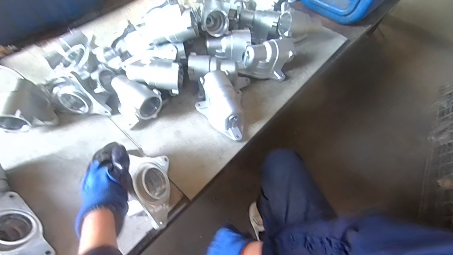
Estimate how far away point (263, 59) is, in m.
0.611
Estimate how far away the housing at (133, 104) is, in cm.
57.4
